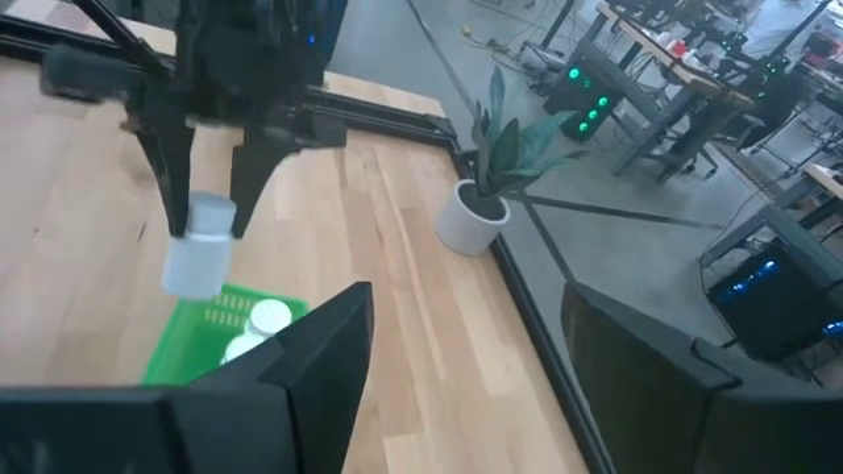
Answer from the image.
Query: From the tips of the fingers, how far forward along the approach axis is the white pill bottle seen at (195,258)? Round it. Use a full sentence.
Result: Counting only the direction the gripper points, the white pill bottle seen at (195,258) is ahead of the jaw tips by 7 in.
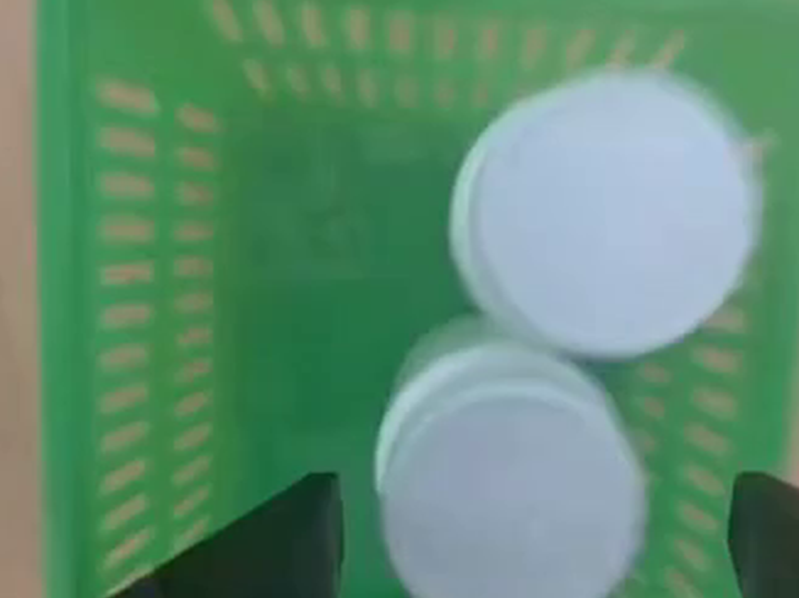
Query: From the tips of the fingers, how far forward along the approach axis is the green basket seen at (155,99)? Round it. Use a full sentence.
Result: Counting only the direction the gripper points, the green basket seen at (155,99) is ahead of the jaw tips by 3 in.
